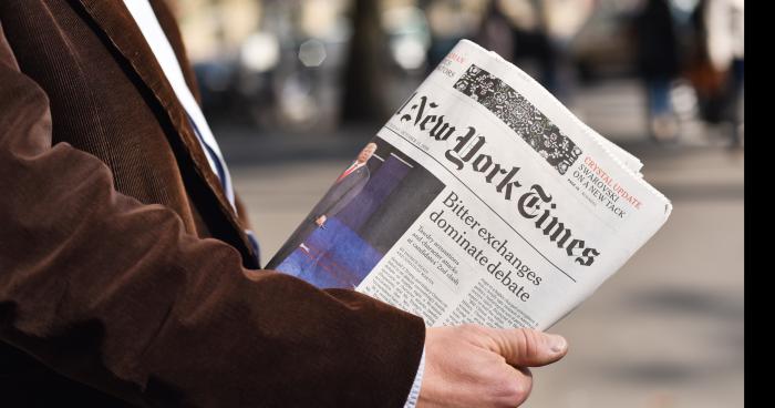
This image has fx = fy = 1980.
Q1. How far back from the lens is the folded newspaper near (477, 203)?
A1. 1.55 metres

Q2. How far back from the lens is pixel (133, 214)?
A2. 1.41 metres

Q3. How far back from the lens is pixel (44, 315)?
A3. 1.38 metres

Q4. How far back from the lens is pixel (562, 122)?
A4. 1.55 metres

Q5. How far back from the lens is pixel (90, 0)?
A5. 1.53 metres

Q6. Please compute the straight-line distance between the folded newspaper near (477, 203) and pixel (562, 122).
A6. 0.09 metres

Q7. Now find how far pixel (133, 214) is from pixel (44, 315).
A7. 0.10 metres

